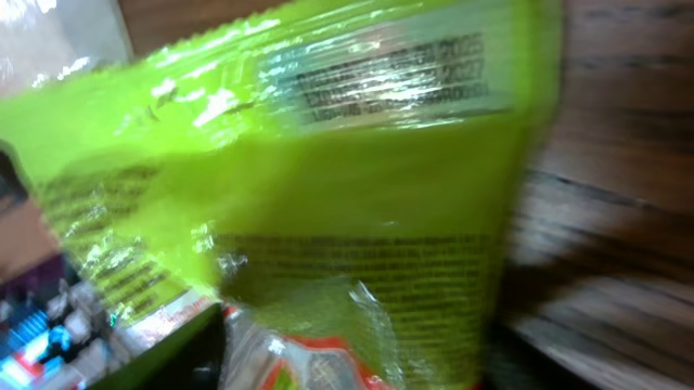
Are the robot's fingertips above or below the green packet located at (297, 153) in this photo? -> Below.
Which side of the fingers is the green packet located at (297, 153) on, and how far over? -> 0.010 m left.
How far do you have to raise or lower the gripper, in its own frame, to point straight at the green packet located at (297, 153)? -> 0.048 m up.
